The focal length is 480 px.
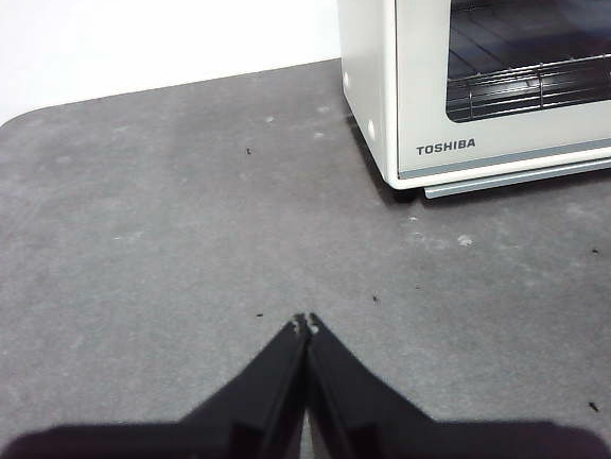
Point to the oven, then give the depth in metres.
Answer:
(424, 95), 0.317 metres

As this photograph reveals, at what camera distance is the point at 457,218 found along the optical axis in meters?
0.358

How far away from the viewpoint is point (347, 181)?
1.388 ft

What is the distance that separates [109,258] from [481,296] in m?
0.269

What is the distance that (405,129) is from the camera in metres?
0.330

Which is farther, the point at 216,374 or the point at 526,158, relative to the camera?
the point at 526,158

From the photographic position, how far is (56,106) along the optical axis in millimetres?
702

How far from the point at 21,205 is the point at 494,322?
0.428 metres

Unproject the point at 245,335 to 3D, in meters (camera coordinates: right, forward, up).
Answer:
(-0.036, 0.289, -0.063)

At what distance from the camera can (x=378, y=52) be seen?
31.1cm

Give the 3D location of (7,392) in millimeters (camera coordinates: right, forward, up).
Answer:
(-170, 276, -93)

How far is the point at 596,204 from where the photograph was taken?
35.1cm

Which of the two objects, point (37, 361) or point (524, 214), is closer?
point (37, 361)

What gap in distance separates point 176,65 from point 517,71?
20.19 inches

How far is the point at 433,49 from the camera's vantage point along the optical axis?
0.301m

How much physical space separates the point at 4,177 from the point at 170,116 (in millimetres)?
197

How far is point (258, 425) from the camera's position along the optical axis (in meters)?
0.076

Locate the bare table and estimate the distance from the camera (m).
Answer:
[150, 253], 0.370 m
